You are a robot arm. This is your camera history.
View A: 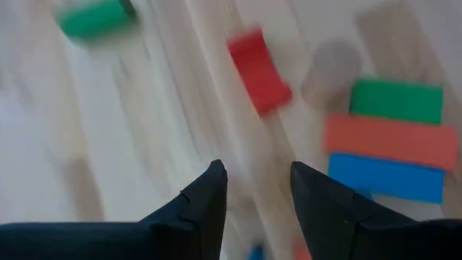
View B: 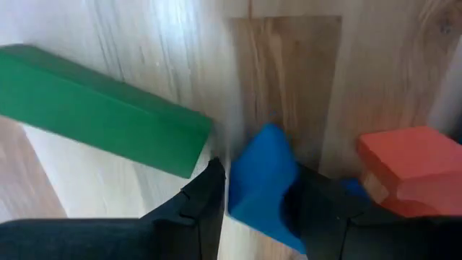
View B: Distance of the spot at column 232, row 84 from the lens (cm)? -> 9.5 cm
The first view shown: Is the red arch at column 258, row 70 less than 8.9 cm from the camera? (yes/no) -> no
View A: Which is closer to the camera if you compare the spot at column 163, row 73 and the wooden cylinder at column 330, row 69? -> the wooden cylinder at column 330, row 69
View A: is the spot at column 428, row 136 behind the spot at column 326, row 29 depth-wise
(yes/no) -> no
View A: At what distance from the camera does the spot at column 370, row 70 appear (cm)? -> 20.2 cm
